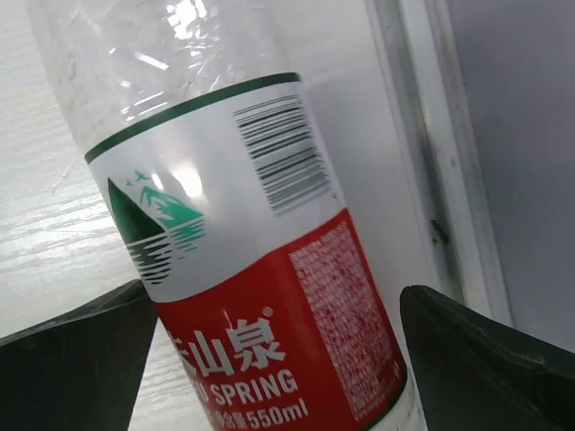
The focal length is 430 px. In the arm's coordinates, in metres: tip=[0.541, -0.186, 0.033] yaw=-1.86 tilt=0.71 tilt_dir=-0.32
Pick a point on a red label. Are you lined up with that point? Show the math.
Red label: at (283, 339)
Spot straight below the gripper: (277, 288)
Gap right in the picture ~ 0.001 m
Gap up in the picture ~ 0.001 m
Picture right, in the arm's axes = (cos(yaw), sin(yaw)) = (cos(-1.86), sin(-1.86)) = (-0.285, -0.958)
Picture up, in the arm's axes = (-sin(yaw), cos(yaw)) = (0.958, -0.285)
Move = gap right * picture right + gap up * picture up = 0.001 * (-0.285, -0.958) + 0.001 * (0.958, -0.285) = (0.001, -0.001) m
New position = tip + move = (0.541, -0.186) + (0.001, -0.001) = (0.542, -0.187) m
Length of the move = sqrt(0.001**2 + (-0.001)**2) = 0.001 m
Lined up (within 0.02 m)? 0.001 < 0.02, so yes
